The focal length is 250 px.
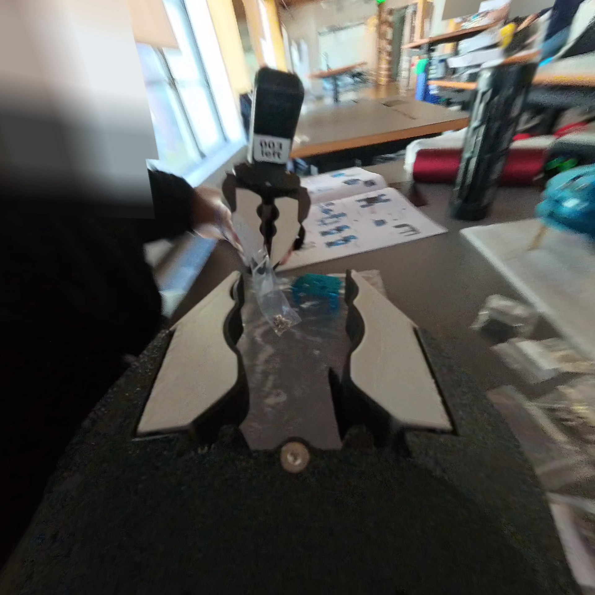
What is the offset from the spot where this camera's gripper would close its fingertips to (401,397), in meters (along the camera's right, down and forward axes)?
(0.029, 0.042, -0.085)

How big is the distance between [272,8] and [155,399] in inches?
283.76

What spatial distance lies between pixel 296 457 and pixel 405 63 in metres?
6.77

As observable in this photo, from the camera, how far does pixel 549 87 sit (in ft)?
4.72

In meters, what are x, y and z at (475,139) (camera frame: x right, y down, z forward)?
(0.236, -0.209, 0.330)

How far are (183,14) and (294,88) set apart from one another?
16.570ft

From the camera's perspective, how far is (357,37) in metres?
5.00

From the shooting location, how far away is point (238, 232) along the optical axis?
21.3 centimetres

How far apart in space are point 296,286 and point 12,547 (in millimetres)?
320

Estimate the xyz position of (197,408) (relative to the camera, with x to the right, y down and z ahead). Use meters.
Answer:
(-0.026, 0.029, 0.065)

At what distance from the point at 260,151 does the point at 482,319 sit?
0.29 metres

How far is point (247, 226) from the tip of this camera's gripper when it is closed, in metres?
0.08

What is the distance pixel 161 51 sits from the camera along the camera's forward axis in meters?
2.80

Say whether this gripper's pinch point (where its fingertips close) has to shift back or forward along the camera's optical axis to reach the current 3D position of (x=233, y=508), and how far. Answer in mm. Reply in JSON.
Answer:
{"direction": "back", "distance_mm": 108}

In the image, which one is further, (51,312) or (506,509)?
(51,312)

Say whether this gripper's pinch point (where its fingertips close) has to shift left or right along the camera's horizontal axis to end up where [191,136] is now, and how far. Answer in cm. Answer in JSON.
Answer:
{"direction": "left", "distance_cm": 143.0}

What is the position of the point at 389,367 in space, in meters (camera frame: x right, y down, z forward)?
(0.028, 0.021, 0.076)

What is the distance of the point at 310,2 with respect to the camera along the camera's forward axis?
477.4cm

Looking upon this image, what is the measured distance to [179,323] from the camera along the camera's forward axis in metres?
0.09

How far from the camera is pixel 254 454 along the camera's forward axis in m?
0.05

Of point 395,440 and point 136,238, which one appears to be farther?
point 136,238

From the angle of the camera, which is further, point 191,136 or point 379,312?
point 191,136

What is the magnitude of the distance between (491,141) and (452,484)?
421mm

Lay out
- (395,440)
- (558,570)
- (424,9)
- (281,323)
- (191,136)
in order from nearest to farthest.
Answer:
1. (558,570)
2. (395,440)
3. (281,323)
4. (191,136)
5. (424,9)

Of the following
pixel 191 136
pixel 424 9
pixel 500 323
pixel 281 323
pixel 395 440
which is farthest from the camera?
pixel 424 9

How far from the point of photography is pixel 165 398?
0.07 meters

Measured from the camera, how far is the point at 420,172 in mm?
504
